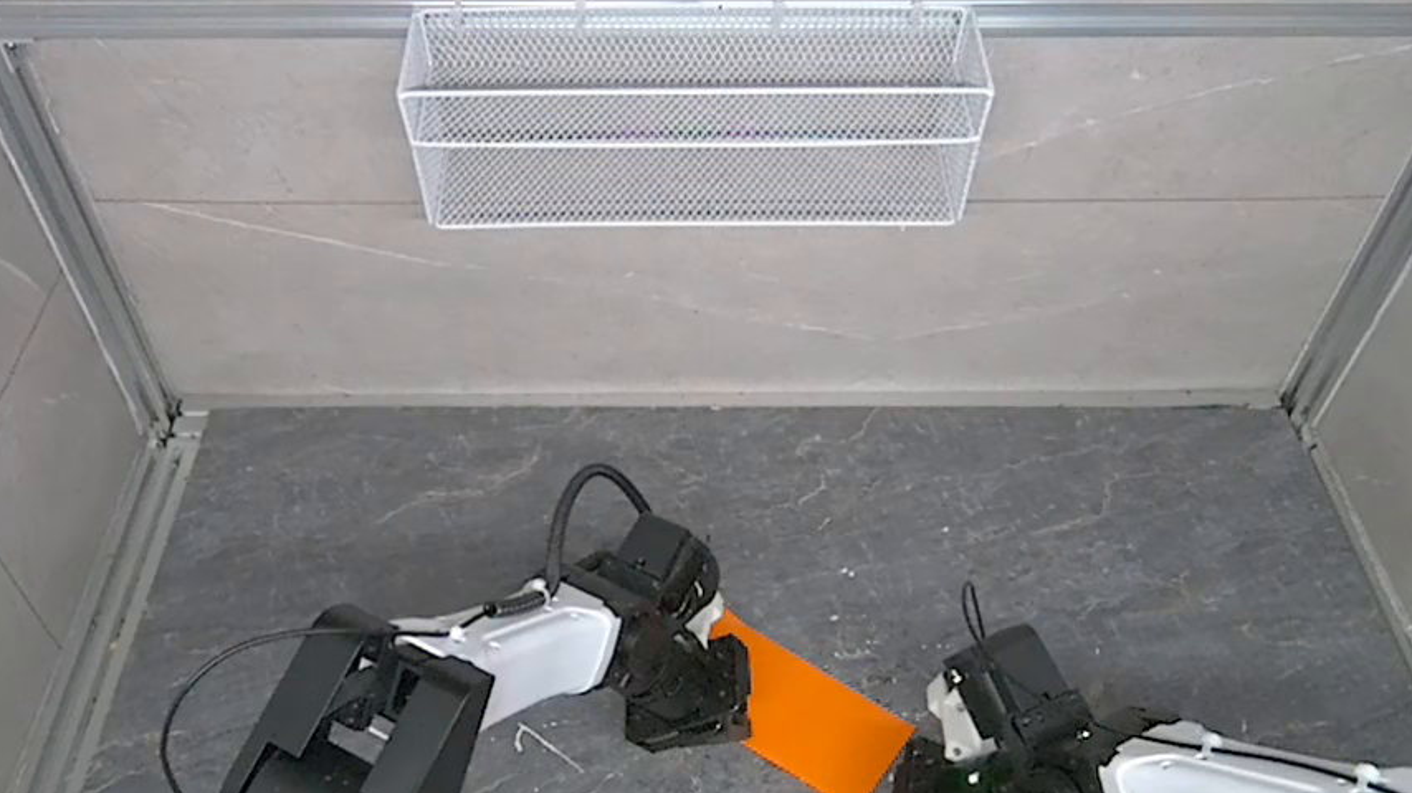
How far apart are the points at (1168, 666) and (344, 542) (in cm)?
74.5
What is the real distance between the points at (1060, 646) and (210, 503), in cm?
79.9
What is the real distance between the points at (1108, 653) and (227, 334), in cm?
89.8
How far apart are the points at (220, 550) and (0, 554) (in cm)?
18.2
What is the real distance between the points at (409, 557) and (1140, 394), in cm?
77.4
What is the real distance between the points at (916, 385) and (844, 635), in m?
0.34
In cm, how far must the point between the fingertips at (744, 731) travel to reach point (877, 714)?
11.4
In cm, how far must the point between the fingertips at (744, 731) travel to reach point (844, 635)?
13.2
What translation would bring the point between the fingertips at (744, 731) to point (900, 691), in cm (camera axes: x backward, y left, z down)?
-2.7, -13.3, -2.8
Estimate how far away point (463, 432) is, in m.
1.21
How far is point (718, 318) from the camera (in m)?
1.20
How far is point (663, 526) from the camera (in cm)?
84.9
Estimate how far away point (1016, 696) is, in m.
0.75
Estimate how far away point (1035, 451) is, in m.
1.20
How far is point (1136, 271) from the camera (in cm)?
115.1
